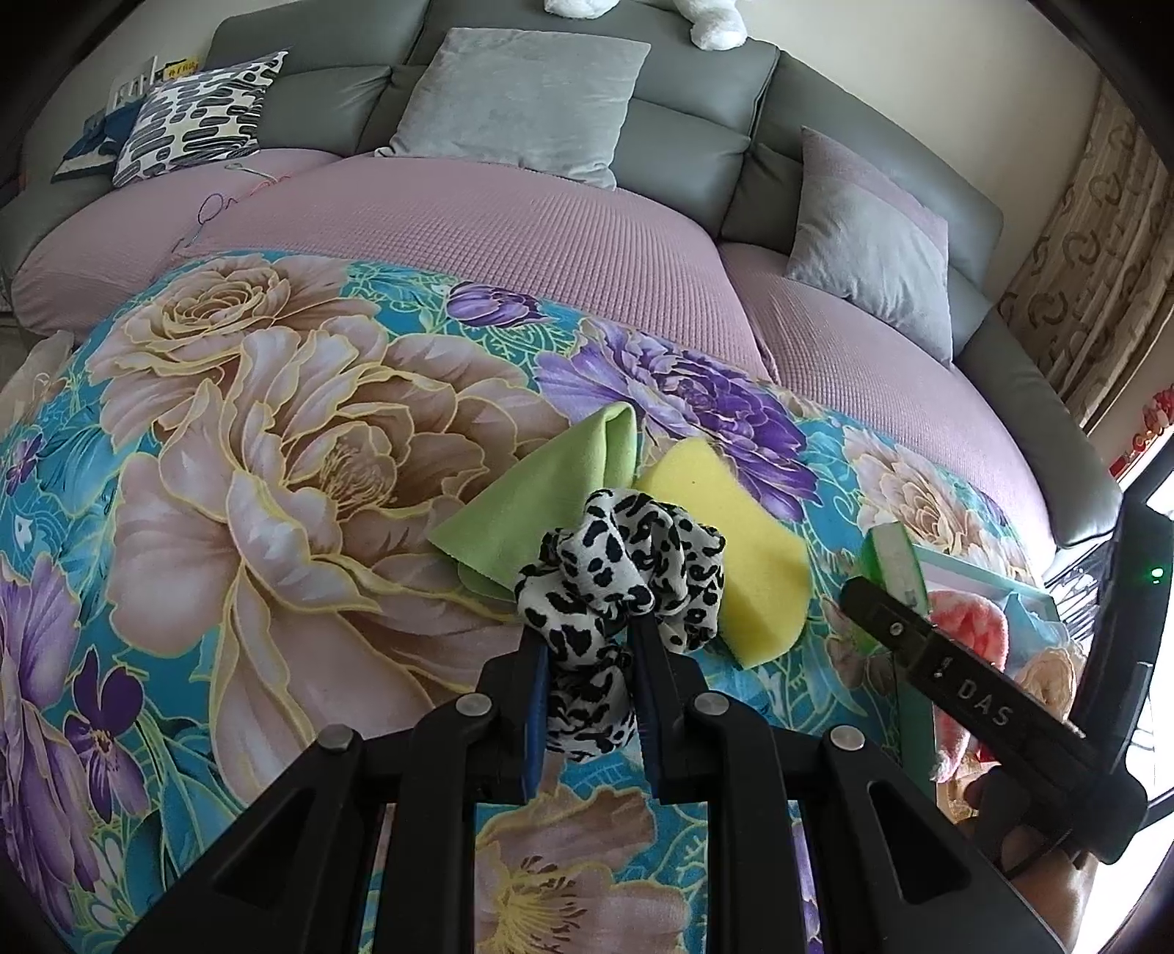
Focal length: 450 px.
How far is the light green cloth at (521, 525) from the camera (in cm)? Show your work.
Actual size ~ 9.2 cm
Opposite edges: (459, 575), (636, 435)
Size in pixels = sqrt((636 - 459)**2 + (575 - 435)**2) = 226 px
Distance = focal length * actual size / size in pixels = 450 * 9.2 / 226 = 18.3 cm
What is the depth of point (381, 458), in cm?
20.2
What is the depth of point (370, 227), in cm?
35.0
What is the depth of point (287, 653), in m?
0.142
